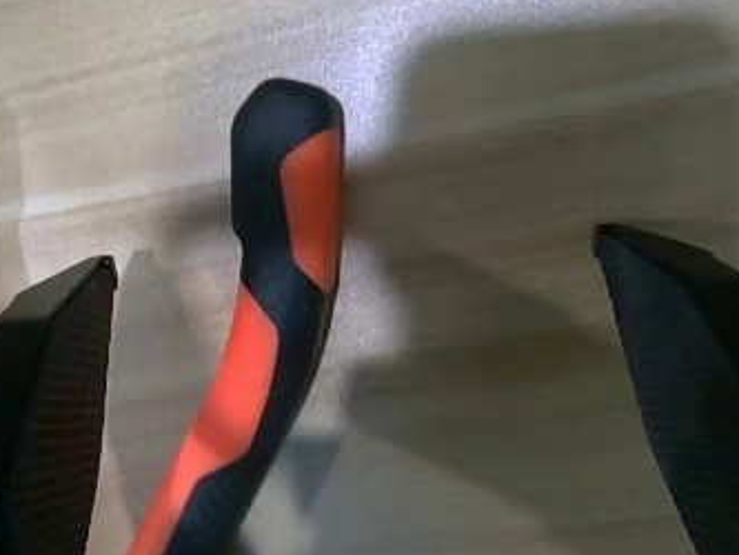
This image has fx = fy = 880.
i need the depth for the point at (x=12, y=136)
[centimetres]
The depth is 14.6 cm.

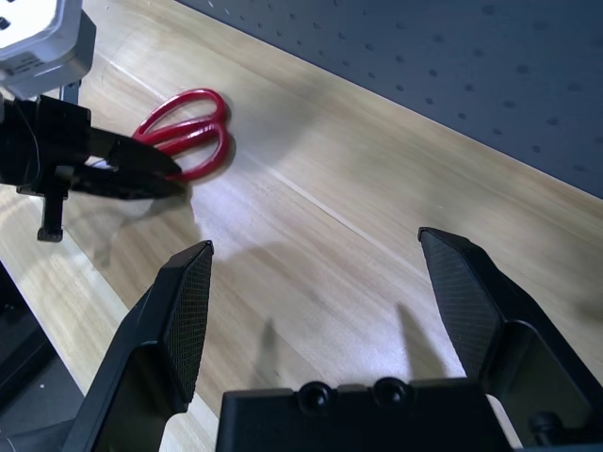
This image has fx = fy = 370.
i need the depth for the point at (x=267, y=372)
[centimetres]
The depth is 20.2 cm.

